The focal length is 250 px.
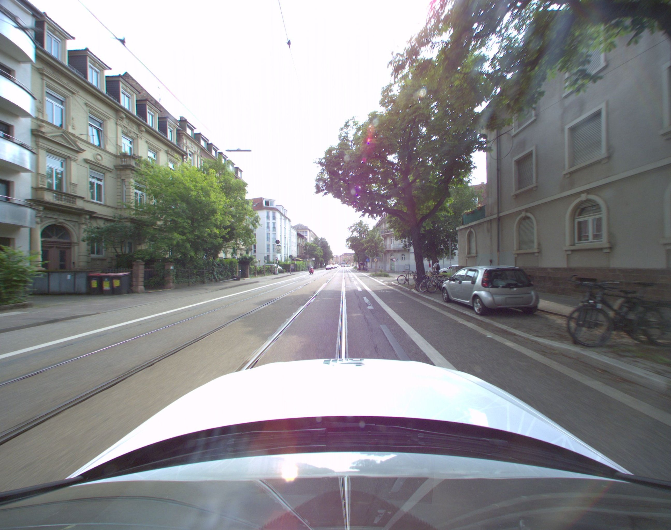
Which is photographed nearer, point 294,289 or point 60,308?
point 60,308

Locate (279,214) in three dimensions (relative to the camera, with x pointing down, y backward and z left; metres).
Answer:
(-12.73, -65.48, 15.90)

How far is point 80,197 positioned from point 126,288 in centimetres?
802

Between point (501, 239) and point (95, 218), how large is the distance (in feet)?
86.0

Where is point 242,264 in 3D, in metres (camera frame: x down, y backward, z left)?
(0.10, -29.15, 11.33)

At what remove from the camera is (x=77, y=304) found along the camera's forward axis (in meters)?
10.00

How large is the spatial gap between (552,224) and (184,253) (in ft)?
75.5

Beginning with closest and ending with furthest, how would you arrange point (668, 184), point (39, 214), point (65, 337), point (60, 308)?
point (65, 337), point (668, 184), point (60, 308), point (39, 214)

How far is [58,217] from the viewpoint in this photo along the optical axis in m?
15.0

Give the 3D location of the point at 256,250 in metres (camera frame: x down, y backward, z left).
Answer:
(-3.27, -63.10, 21.01)

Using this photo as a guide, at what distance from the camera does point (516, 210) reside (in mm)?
12862

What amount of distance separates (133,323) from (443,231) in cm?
3004

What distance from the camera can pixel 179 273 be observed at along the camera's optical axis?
1698 cm

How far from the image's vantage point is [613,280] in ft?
14.7

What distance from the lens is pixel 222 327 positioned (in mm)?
6233

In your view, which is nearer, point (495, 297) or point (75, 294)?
point (495, 297)

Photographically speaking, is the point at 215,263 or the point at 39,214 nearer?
the point at 39,214

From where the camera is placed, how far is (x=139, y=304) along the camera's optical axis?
413 inches

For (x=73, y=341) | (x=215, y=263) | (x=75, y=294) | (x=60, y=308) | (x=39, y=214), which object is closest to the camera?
(x=73, y=341)

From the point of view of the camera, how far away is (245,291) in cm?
1541

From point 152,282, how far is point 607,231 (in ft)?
73.8

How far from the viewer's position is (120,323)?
6.90 m

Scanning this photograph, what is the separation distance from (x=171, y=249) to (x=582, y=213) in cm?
2153
